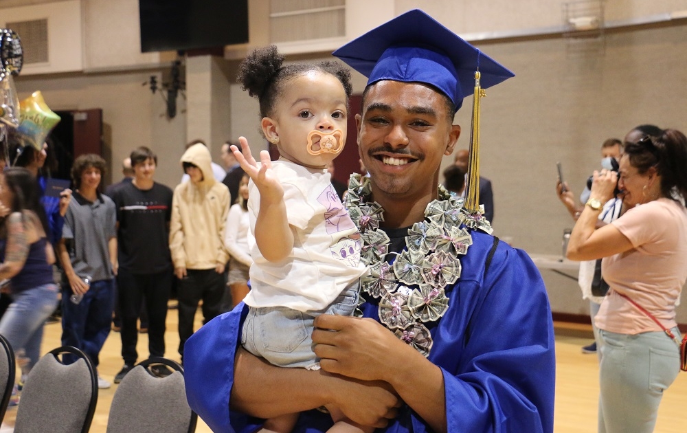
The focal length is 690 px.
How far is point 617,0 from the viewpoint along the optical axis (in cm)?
759

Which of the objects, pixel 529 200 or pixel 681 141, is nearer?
pixel 681 141

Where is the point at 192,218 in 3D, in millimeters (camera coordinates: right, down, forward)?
(-1299, 15, 5953)

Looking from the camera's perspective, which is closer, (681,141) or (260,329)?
(260,329)

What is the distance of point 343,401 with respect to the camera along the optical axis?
4.73ft

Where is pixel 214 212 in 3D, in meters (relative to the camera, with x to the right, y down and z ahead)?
(-1.12, -0.03, 6.02)

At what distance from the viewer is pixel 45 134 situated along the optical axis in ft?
18.5

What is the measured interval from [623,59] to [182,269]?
5.26m

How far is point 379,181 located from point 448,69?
334 mm

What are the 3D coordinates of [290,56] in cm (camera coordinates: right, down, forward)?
(-73, -223, 969)

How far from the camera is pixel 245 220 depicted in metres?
5.88

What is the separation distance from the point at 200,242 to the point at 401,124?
4530mm

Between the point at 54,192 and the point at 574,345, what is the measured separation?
5.02 meters

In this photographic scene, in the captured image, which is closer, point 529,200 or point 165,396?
point 165,396

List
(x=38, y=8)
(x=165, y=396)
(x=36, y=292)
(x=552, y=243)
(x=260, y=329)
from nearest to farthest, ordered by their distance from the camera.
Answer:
(x=260, y=329), (x=165, y=396), (x=36, y=292), (x=552, y=243), (x=38, y=8)

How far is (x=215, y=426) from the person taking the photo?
158 centimetres

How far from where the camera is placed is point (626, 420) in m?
2.88

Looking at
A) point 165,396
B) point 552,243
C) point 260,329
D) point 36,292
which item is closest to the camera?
point 260,329

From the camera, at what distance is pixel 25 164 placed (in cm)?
551

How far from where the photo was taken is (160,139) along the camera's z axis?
35.0ft

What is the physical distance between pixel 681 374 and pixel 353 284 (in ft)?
17.2

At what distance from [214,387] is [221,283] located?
15.0ft

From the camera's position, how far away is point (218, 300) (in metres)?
6.11
